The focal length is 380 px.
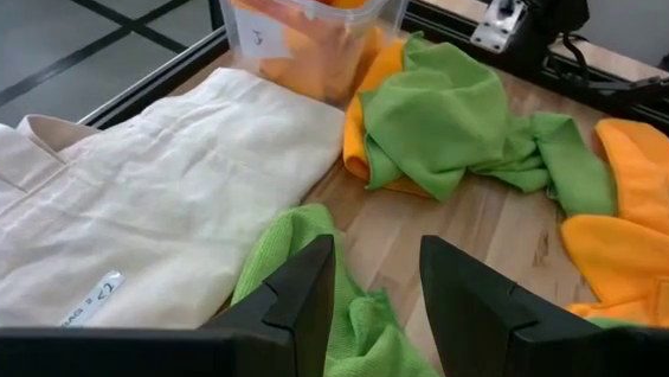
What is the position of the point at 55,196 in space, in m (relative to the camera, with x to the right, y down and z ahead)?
(-0.219, 0.006, 0.305)

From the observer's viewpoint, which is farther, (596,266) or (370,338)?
(596,266)

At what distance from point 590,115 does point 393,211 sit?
0.36m

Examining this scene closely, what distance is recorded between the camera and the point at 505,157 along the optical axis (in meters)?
0.43

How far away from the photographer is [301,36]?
391 millimetres

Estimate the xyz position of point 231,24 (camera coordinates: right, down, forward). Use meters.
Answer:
(-0.113, -0.180, 0.423)

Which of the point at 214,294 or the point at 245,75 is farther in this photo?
the point at 245,75

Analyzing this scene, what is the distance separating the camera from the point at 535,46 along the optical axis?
0.53 m

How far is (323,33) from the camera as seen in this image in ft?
1.22

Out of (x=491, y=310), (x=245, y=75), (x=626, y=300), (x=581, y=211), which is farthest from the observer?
(x=245, y=75)

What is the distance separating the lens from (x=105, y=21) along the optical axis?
6.508 ft

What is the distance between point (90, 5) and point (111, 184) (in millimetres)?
2268

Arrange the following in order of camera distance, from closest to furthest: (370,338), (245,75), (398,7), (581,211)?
(370,338) < (581,211) < (245,75) < (398,7)

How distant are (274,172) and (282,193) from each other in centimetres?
2.5

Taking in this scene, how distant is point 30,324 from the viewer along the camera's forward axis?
259mm

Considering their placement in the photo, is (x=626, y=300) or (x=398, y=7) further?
(x=398, y=7)

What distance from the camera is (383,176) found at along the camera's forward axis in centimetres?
39.1

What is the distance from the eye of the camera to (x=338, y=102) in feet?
1.54

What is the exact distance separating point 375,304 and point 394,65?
0.967 feet

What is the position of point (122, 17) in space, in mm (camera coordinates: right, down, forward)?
(-1106, -894, 2021)

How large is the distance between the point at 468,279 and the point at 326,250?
0.108 feet

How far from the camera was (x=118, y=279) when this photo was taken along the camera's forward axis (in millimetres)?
292

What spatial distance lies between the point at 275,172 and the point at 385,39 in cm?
28.2
